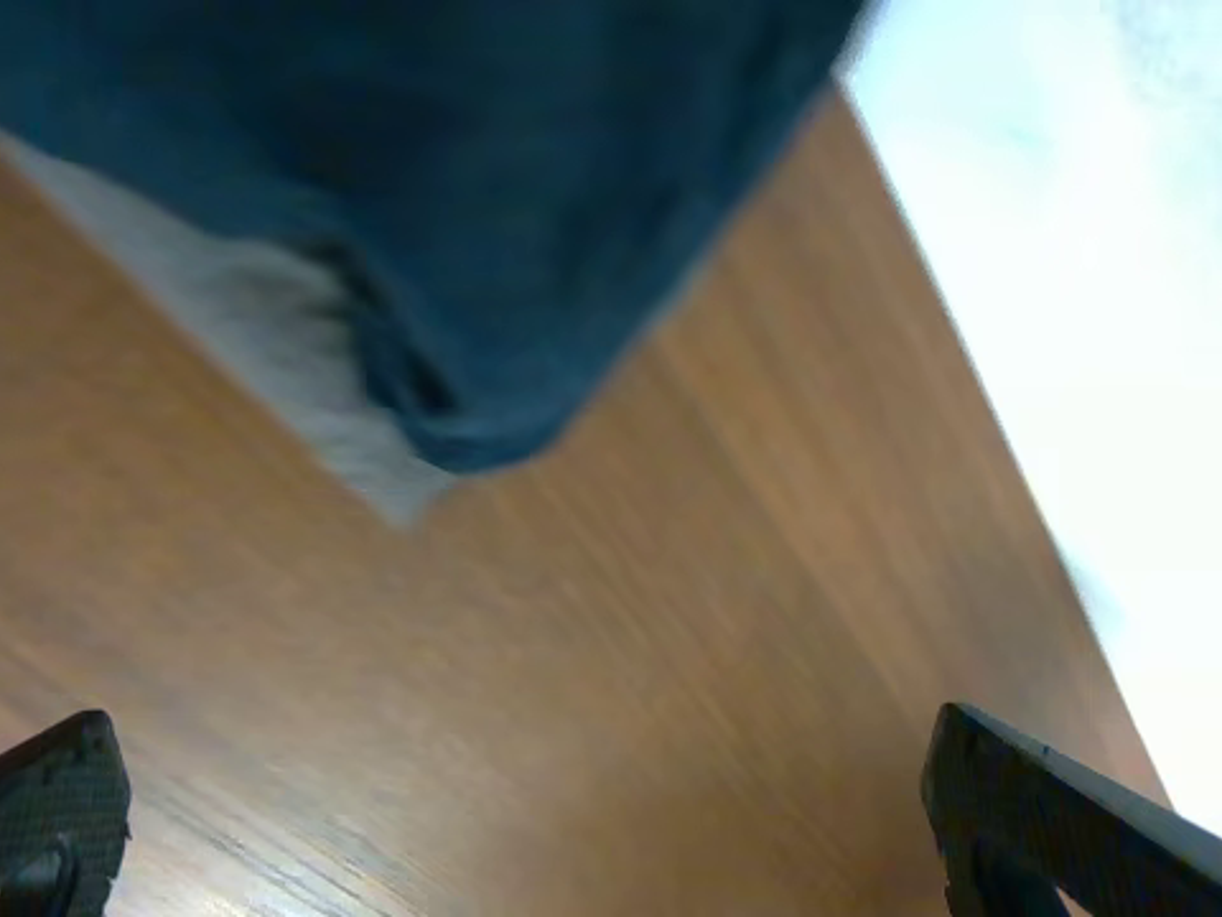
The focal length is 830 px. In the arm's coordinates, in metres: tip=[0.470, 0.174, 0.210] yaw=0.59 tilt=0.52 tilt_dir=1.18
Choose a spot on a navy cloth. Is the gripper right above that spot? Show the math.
Navy cloth: pixel (505, 151)
Going straight down, the gripper lands at: (255, 454)
Error right in the image ≈ 0.080 m
Error up in the image ≈ 0.104 m
Image right, in the arm's axes = (cos(yaw), sin(yaw)) = (cos(0.59), sin(0.59)) = (0.831, 0.556)
Image up, in the arm's axes = (-sin(yaw), cos(yaw)) = (-0.556, 0.831)
Move = error right × image right + error up × image up = 0.080 × (0.831, 0.556) + 0.104 × (-0.556, 0.831) = (0.009, 0.131) m
New position = tip + move = (0.470, 0.174) + (0.009, 0.131) = (0.479, 0.305) m
Length of the move = √(0.009² + 0.131²) = 0.131 m
Lined up (within 0.02 m)? 0.131 ≥ 0.02, so no
